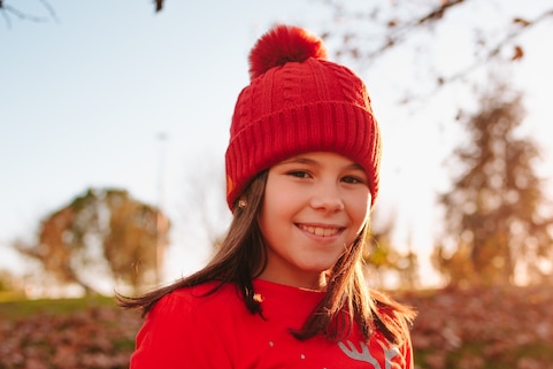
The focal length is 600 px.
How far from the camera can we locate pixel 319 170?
6.44 feet

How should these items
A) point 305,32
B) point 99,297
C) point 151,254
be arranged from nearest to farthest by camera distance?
point 305,32, point 99,297, point 151,254

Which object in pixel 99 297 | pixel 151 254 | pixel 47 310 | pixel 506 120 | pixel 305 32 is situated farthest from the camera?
pixel 151 254

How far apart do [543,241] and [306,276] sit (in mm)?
25416

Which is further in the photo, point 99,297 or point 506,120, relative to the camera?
point 506,120

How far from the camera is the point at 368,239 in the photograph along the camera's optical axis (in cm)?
240

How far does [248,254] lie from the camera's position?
200cm

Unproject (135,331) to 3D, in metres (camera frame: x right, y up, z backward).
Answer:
(-1.52, -1.59, -6.46)

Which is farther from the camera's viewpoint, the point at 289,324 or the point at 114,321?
the point at 114,321

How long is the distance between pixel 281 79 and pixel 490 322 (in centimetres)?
618

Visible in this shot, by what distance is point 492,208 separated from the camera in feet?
80.7

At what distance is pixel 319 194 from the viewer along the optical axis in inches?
74.0

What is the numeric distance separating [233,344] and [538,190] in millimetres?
25986

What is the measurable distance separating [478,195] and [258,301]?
21895 millimetres

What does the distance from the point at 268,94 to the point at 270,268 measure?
0.60 metres

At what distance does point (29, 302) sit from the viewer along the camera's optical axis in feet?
31.9

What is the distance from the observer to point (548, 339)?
6.71m

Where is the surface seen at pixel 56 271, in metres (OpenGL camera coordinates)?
(-9.46, -3.78, -26.14)

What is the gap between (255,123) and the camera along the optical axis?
2042mm

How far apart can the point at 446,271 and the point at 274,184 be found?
41.5 feet

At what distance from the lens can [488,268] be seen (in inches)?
562

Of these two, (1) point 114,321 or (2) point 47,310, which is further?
(2) point 47,310

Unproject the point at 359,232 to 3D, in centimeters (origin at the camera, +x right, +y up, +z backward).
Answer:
(30, -17, -211)
